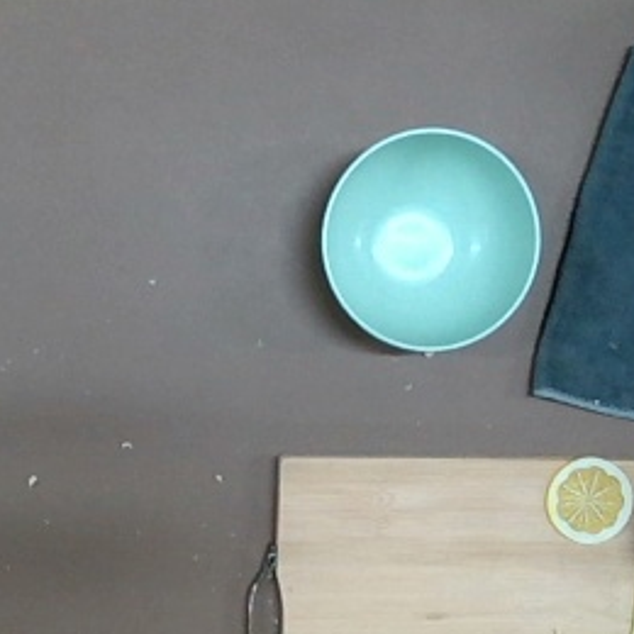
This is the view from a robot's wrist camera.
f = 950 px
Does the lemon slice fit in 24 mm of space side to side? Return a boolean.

false

